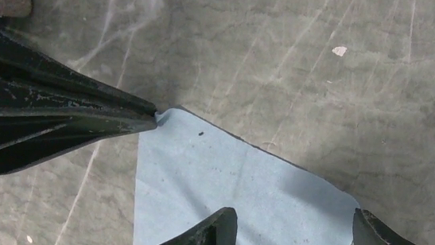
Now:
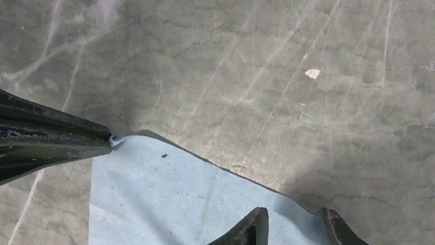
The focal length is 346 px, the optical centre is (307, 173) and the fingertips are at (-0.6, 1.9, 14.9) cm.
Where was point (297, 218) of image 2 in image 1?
[322, 195]
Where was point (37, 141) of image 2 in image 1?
[93, 113]
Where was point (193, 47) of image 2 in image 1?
[229, 29]
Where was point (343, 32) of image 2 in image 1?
[369, 8]
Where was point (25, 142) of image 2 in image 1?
[82, 113]
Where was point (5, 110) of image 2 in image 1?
[66, 84]
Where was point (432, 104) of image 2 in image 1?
out of view
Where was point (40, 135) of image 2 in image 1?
[95, 107]
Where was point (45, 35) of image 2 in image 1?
[102, 24]
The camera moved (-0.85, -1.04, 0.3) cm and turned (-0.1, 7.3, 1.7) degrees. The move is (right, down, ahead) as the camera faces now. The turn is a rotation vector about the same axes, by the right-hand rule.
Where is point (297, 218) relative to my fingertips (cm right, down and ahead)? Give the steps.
Match in image 1: (322, 195)
Lens distortion: small
With the camera's turn undone = (322, 195) rotated by (0.1, -7.3, -1.7) degrees = (278, 195)
Parallax in y = 195 - 218 = -23 px
Pixels from centre = 195 - 173 = 22 px
Depth = (focal length · move down - pixels from centre · move ahead) / parallax = (346 · (-1.04) - 22 · 0.3) / (-23) = (-359.84 - 6.6) / (-23) = -366.44 / (-23) = 15.9 cm
Right of the camera = (x - centre x) · depth / focal length = (297 - 307) · 15.9 / 346 = -0.5 cm
Down from the camera = (y - centre y) · depth / focal length = (218 - 173) · 15.9 / 346 = 2.1 cm
From the fingertips = (right, down, depth) - fingertips = (-0.5, 2.1, 15.9) - (-0.6, 1.9, 14.9) = (0.1, 0.2, 1.0) cm
If I closed now, would that point be between the fingertips? maybe
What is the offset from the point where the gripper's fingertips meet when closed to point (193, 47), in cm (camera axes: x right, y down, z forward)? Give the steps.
Match in image 1: (229, 29)
Lens distortion: small
With the camera's turn undone = (229, 29) rotated by (0.1, -7.3, -1.7) degrees = (176, 26)
Parallax in y = 26 - 47 = -21 px
Pixels from centre = 26 - 173 = -147 px
Depth = (focal length · move down - pixels from centre · move ahead) / parallax = (346 · (-1.04) - (-147) · 0.3) / (-21) = (-359.84 - (-44.1)) / (-21) = -315.74 / (-21) = 15.0 cm
Right of the camera = (x - centre x) · depth / focal length = (193 - 307) · 15.0 / 346 = -4.9 cm
Down from the camera = (y - centre y) · depth / focal length = (47 - 173) · 15.0 / 346 = -5.5 cm
From the fingertips = (right, down, depth) - fingertips = (-4.9, -5.5, 15.0) - (-0.6, 1.9, 14.9) = (-4.3, -7.4, 0.1) cm
If I closed now, would that point be between the fingertips? no
